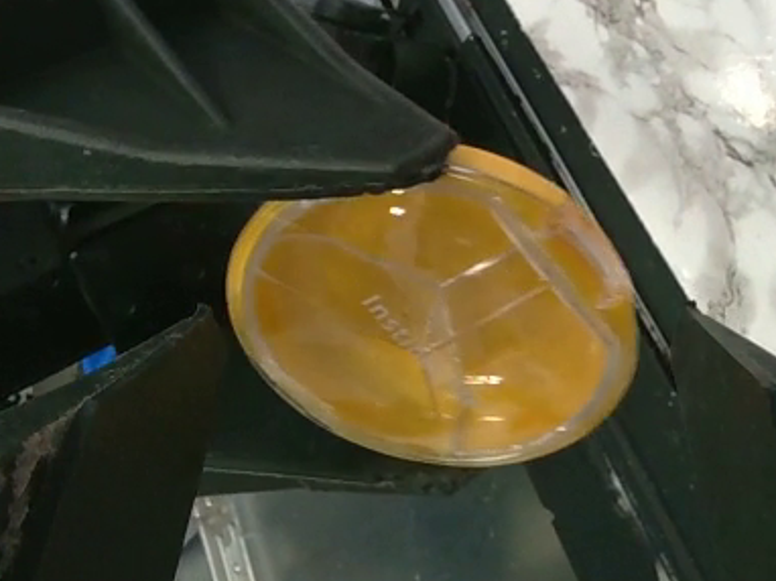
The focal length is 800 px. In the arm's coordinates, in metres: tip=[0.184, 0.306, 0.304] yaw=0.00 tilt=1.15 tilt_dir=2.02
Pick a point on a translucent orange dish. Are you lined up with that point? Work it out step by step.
Translucent orange dish: at (443, 321)
Spot straight below the gripper: (458, 330)
Error right in the picture ~ -0.003 m
Error up in the picture ~ 0.002 m
Picture right, in the arm's axes = (cos(yaw), sin(yaw)) = (cos(0.00), sin(0.00)) = (1.000, 0.000)
Picture up, in the arm's axes = (-sin(yaw), cos(yaw)) = (0.000, 1.000)
Move = error right * picture right + error up * picture up = -0.003 * (1.000, 0.000) + 0.002 * (0.000, 1.000) = (-0.003, 0.002) m
Target = tip + move = (0.184, 0.306) + (-0.003, 0.002) = (0.181, 0.308) m
Distance to move = sqrt((-0.003)**2 + 0.002**2) = 0.004 m
Lined up (within 0.02 m)? 0.004 < 0.02, so yes
